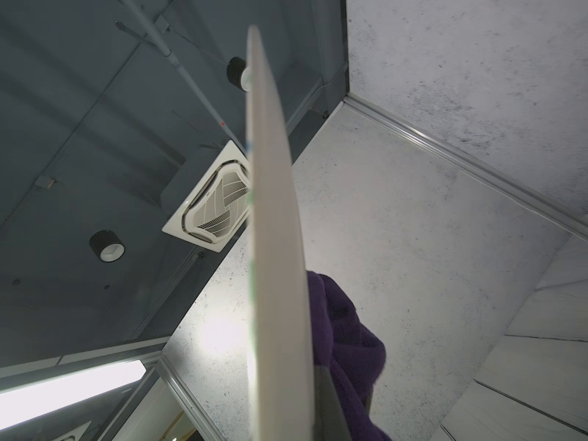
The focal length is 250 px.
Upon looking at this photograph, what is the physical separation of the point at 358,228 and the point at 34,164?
1.843 m

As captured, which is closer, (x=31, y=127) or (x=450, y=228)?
(x=450, y=228)

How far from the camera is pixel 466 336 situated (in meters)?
0.578

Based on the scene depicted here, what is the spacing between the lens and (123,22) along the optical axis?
4.704 ft

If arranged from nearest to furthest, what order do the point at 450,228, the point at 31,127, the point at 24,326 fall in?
the point at 450,228
the point at 31,127
the point at 24,326

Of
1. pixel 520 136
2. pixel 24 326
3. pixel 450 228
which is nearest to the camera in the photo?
pixel 520 136

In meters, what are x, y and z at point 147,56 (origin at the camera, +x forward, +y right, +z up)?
(1.594, -0.924, 0.961)

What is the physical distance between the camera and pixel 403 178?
0.695 m

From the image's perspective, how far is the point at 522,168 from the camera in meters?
0.583

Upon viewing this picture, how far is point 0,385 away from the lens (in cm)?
40.3

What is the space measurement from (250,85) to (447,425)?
75.8 centimetres

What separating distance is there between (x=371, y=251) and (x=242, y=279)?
36.8 centimetres

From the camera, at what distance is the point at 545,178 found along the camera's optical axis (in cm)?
56.2

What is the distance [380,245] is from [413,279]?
112 millimetres

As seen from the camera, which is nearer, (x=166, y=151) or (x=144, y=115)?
(x=144, y=115)

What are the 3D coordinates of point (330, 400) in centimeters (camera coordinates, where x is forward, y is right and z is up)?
(7.2, 1.1, -5.1)

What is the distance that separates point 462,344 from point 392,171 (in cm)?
43.8

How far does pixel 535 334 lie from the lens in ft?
1.816

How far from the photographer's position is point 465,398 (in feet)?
1.806

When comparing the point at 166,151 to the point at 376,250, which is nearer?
the point at 376,250

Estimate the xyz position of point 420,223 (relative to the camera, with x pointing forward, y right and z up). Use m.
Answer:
(0.658, 0.335, -0.009)

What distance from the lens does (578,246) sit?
1.894 ft

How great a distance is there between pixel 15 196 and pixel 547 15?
87.48 inches
